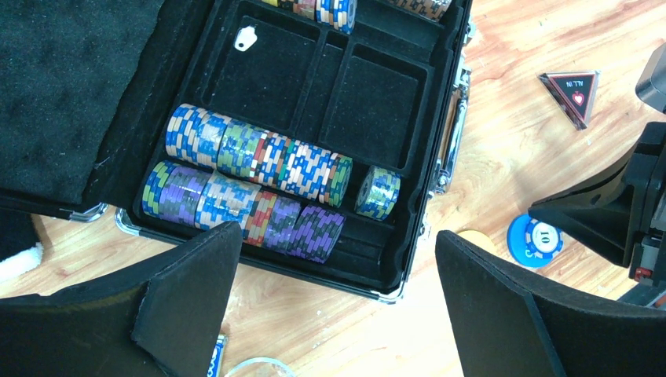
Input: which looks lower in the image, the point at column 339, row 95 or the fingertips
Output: the fingertips
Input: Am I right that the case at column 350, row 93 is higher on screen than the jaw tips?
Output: yes
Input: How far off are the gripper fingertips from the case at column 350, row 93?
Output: 18.0 centimetres
